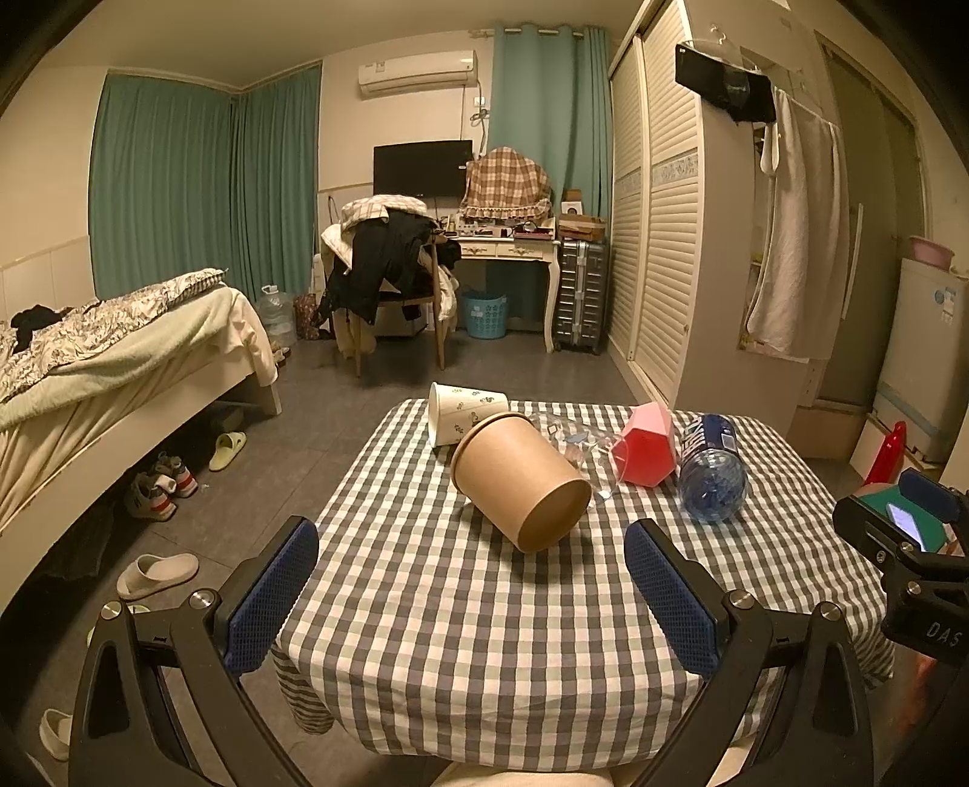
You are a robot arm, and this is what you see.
If a strip of tape covers one side edge of the picture far enough to hide the brown paper cup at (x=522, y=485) but not the blue plastic bottle at (x=711, y=465), which edge is it on: left or right?
left
Because of the blue plastic bottle at (x=711, y=465), which side of the frame is the risky lane, right or left?
right
